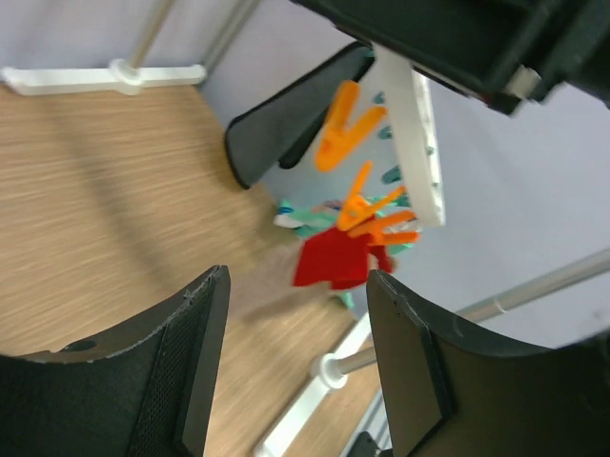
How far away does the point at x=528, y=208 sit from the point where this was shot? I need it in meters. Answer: roughly 0.575 m
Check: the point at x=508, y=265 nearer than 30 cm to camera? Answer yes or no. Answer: no
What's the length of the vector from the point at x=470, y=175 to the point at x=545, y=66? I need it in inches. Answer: roughly 20.3 in
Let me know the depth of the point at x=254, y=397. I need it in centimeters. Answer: roughly 51.2 cm
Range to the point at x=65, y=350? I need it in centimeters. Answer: roughly 6.9 cm
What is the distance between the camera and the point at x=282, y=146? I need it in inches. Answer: roughly 24.8 in
